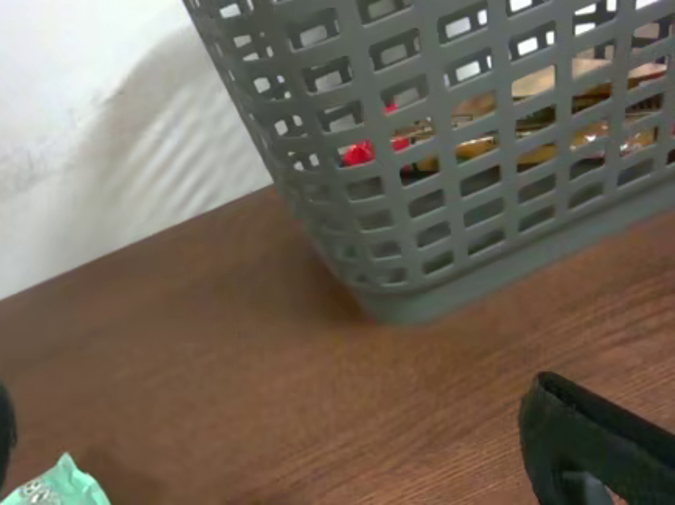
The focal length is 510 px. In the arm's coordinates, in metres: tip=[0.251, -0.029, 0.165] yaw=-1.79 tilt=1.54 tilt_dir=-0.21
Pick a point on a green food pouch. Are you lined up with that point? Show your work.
Green food pouch: at (67, 482)
Where the gripper would land if lowered vertically: below the image
Gap right in the image ≈ -0.192 m
Gap up in the image ≈ 0.130 m
Image right, in the arm's axes = (cos(yaw), sin(yaw)) = (cos(-1.79), sin(-1.79)) = (-0.217, -0.976)
Image up, in the arm's axes = (-sin(yaw), cos(yaw)) = (0.976, -0.217)
Move = gap right × image right + gap up × image up = -0.192 × (-0.217, -0.976) + 0.130 × (0.976, -0.217) = (0.169, 0.159) m
New position = tip + move = (0.251, -0.029) + (0.169, 0.159) = (0.420, 0.130) m
Length of the move = √(0.169² + 0.159²) = 0.232 m
Lined up (within 0.02 m)? 0.232 ≥ 0.02, so no
